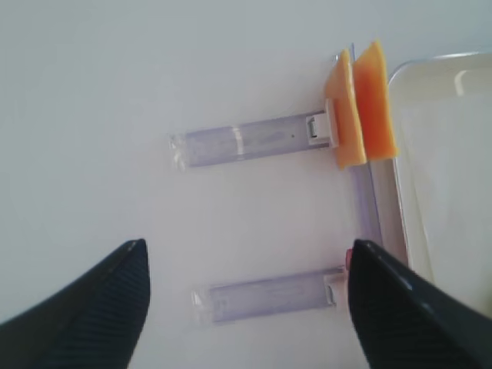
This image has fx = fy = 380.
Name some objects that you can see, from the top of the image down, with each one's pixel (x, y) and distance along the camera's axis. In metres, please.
- orange foam block: [369, 71]; 0.280 m
- orange foam block: [339, 88]; 0.291 m
- clear plastic tube: [291, 134]; 0.363 m
- white plastic tray: [434, 200]; 0.358 m
- clear plastic tube: [222, 304]; 0.365 m

